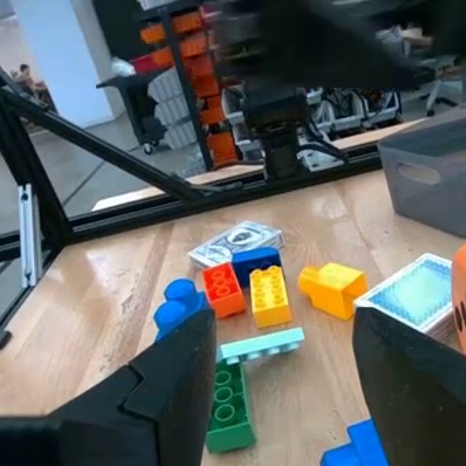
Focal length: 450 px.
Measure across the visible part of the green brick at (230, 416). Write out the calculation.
Real size ≈ 6.0 cm
Edges: (230, 365), (230, 450)
Size in pixels = 450 - 365 = 85 px
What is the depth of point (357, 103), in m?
2.114
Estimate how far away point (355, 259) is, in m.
0.446
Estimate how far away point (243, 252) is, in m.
0.452
